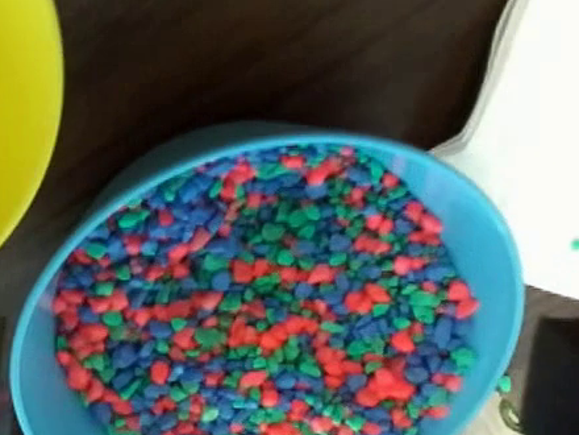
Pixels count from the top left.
[request] Of the content at (x=259, y=309) and point (x=28, y=332), which sits deeper in the scene? Reply in plain English.
[reply] I think the content at (x=259, y=309).
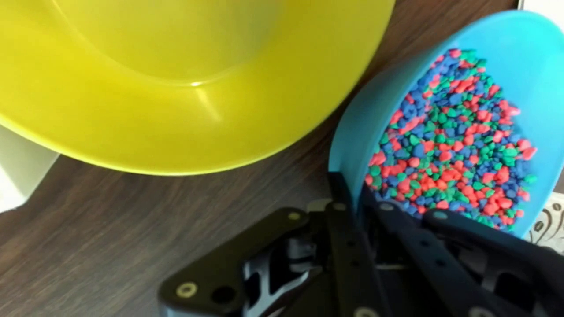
[request] Of point (x=64, y=215) and point (x=434, y=109), which sits deeper in the scene? Reply in plain English.
[reply] I think point (x=434, y=109).
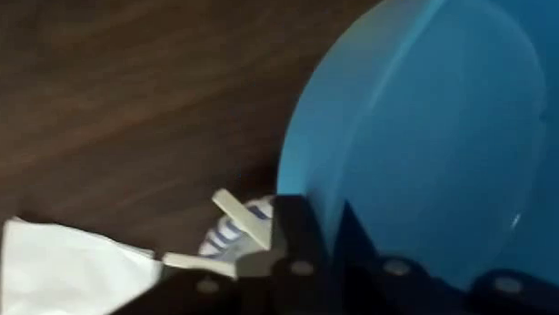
[request] Of point (x=29, y=112) and point (x=356, y=247), which sits deeper in the scene? Reply in plain English.
[reply] I think point (x=29, y=112).
